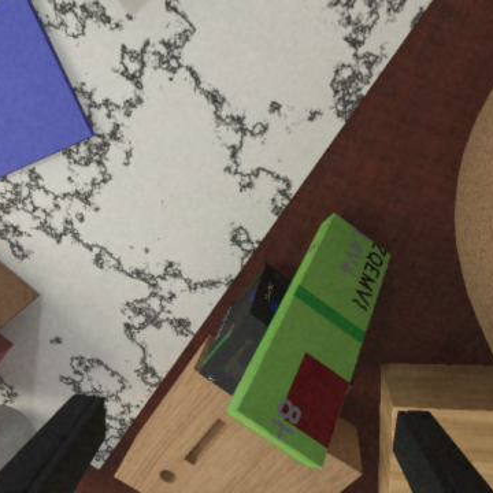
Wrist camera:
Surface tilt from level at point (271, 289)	90 degrees
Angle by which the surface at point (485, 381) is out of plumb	0 degrees
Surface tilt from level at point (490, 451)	0 degrees
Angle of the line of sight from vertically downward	23 degrees
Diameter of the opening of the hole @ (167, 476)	1.3 cm
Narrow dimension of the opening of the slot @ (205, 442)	0.9 cm
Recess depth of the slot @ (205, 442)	0.8 cm
